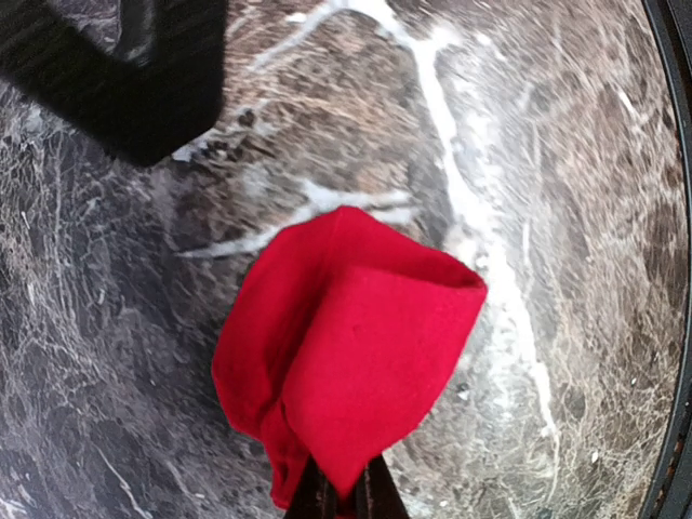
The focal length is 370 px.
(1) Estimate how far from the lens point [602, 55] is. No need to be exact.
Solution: About 9 cm
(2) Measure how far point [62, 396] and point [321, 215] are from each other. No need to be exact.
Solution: About 13 cm
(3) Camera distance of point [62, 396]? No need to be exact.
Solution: About 12 cm
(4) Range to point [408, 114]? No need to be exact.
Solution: About 10 cm
